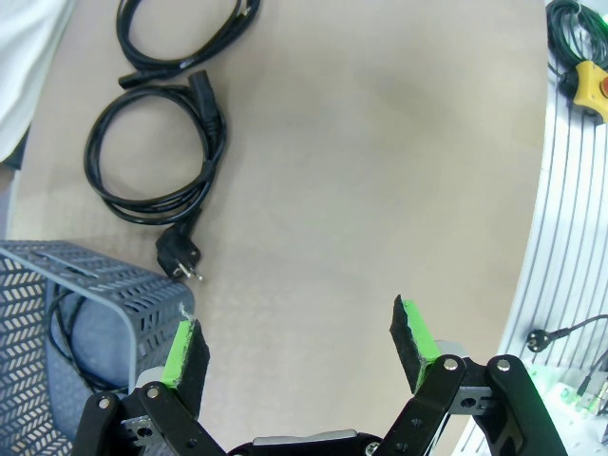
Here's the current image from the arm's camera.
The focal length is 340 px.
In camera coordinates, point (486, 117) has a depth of 29 cm.
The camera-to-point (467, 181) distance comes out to 29 cm.
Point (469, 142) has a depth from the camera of 29 cm.
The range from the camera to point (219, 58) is 31 cm.
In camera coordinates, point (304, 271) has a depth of 31 cm.
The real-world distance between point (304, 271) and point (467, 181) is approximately 17 cm.
